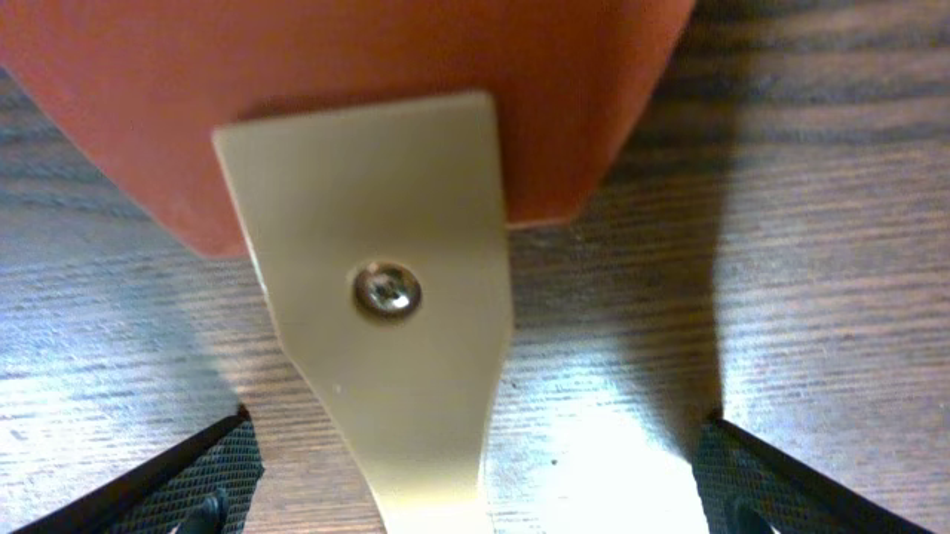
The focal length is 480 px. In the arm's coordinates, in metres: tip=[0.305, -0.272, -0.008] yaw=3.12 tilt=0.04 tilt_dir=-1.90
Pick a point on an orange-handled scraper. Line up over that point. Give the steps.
Orange-handled scraper: pixel (373, 341)
Going straight down, the gripper lands at: (469, 442)
Error right in the image ≈ -0.014 m
Error up in the image ≈ 0.032 m
Image right, in the arm's axes = (cos(yaw), sin(yaw)) = (cos(3.12), sin(3.12)) = (-1.000, 0.022)
Image up, in the arm's axes = (-sin(yaw), cos(yaw)) = (-0.022, -1.000)
Move = error right × image right + error up × image up = -0.014 × (-1.000, 0.022) + 0.032 × (-0.022, -1.000) = (0.013, -0.032) m
New position = tip + move = (0.305, -0.272) + (0.013, -0.032) = (0.318, -0.304) m
Length of the move = √(0.013² + (-0.032)²) = 0.035 m
Lined up before the move (within 0.02 m)? 0.035 ≥ 0.02, so no
